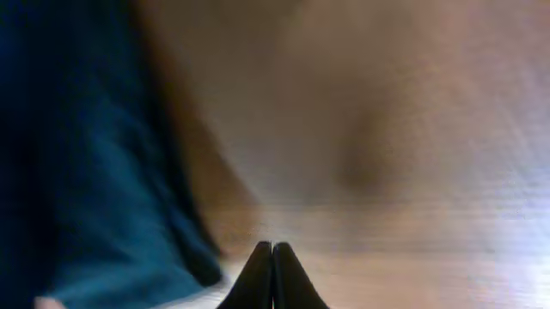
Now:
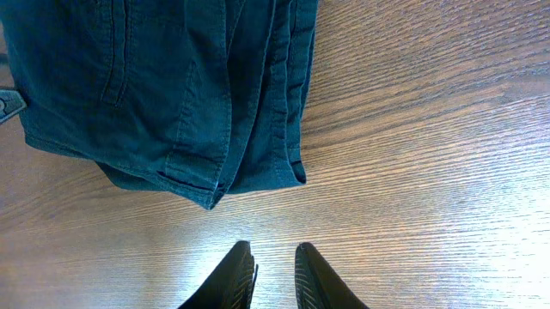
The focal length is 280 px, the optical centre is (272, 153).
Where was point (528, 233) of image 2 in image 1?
out of view
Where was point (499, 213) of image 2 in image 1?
out of view
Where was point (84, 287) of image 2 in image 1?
out of view
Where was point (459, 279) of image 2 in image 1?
out of view
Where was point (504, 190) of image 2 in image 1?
out of view
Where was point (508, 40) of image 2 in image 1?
out of view
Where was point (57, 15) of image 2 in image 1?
out of view
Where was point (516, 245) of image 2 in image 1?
out of view
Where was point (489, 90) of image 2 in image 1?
out of view
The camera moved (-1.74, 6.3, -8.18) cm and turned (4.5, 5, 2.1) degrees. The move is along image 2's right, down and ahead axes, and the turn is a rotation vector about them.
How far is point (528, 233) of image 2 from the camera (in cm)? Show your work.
Same point in image 1: out of view, so can't triangulate
Depth ≈ 16.0 cm
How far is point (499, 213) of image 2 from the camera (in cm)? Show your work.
Same point in image 1: out of view, so can't triangulate
Depth ≈ 16.3 cm
